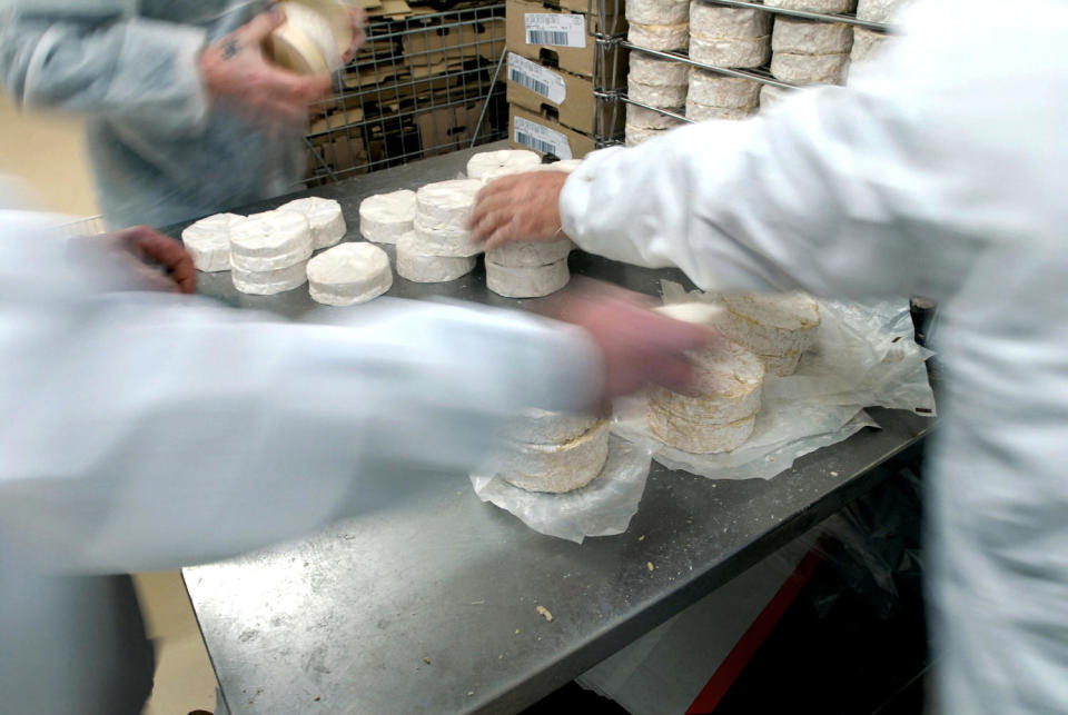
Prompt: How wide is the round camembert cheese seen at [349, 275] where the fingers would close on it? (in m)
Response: 0.11

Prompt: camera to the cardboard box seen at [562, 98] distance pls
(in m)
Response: 1.51

